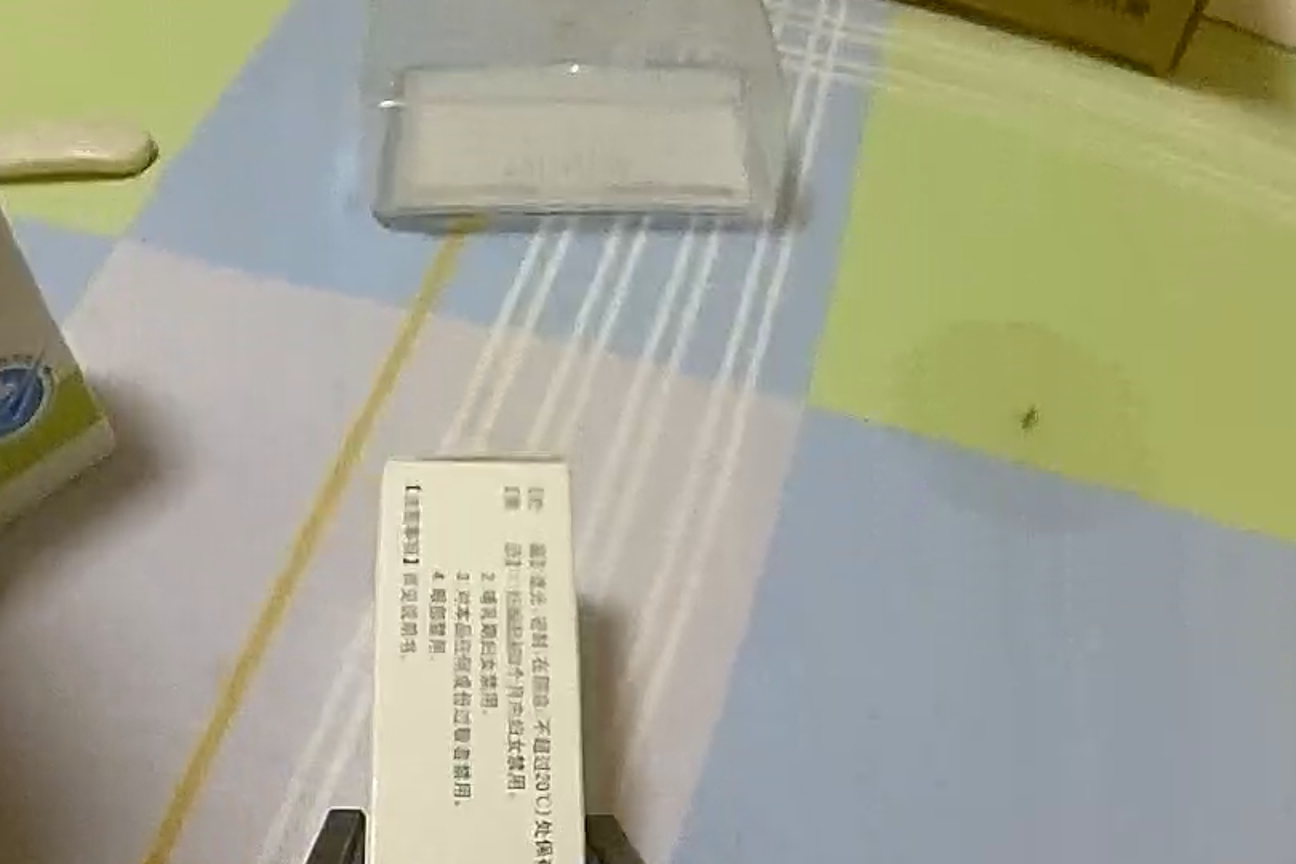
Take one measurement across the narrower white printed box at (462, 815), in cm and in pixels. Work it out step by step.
Actual size: about 2.3 cm
Opposite edges: (367, 815), (586, 815)
Size in the image = 586 - 367 = 219 px
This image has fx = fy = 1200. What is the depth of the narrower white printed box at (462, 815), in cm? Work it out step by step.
Distance from the camera = focal length * actual size / size in the image = 1200 * 2.3 / 219 = 12.6 cm
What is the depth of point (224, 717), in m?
0.193
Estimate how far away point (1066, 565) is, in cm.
19.7
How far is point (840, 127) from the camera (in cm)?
25.1
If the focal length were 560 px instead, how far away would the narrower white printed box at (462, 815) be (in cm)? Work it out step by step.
Distance from the camera = focal length * actual size / size in the image = 560 * 2.3 / 219 = 5.9 cm
